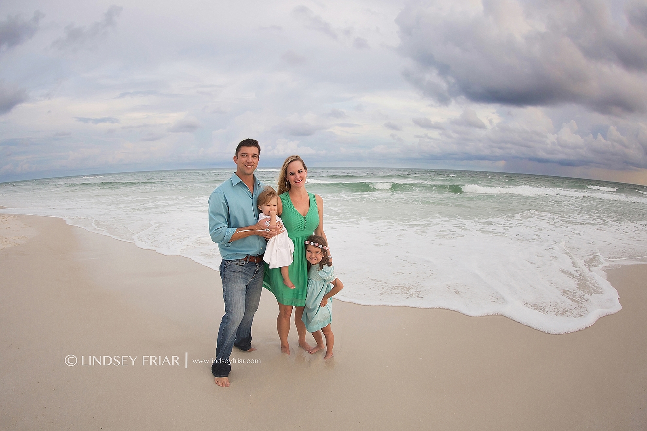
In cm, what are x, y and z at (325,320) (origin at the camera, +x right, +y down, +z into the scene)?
(2, 105, 312)

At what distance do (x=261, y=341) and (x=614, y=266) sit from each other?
7.05 meters

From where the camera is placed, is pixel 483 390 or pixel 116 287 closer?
pixel 483 390

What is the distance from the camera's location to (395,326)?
12.6 feet

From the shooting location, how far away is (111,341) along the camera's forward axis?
3.37 meters

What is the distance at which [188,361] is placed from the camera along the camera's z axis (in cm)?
314

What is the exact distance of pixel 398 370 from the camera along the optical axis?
3.05 m

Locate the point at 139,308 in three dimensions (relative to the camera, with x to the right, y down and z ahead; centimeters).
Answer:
(-245, 124, 414)

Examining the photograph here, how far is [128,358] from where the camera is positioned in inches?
123

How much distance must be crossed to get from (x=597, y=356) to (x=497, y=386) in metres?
1.39

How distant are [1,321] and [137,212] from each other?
8975 millimetres

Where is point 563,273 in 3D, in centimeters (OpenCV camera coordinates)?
(441, 108, 572)

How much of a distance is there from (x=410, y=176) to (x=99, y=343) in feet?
138

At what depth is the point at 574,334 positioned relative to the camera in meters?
3.72

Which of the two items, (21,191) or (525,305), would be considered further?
(21,191)

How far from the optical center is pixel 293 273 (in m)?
3.04

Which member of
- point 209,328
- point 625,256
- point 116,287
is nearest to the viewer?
point 209,328

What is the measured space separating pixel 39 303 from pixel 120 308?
41.9 inches

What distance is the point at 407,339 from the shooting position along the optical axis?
141 inches

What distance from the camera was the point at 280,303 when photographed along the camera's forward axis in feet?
10.3

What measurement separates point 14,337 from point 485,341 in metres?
5.15

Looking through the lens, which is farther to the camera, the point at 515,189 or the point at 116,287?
the point at 515,189

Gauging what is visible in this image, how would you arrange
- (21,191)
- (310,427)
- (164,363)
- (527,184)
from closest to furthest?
1. (310,427)
2. (164,363)
3. (21,191)
4. (527,184)
